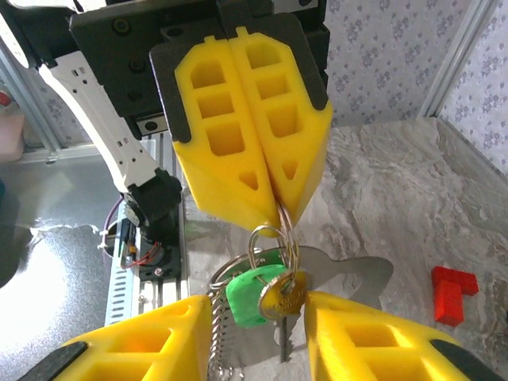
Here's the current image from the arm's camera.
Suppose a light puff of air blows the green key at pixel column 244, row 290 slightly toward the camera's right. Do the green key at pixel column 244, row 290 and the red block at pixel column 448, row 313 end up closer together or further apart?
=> closer together
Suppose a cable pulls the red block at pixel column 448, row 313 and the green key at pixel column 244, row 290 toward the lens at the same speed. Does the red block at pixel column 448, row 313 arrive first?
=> no
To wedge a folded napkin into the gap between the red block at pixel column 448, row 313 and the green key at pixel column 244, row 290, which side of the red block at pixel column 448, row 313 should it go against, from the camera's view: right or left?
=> left
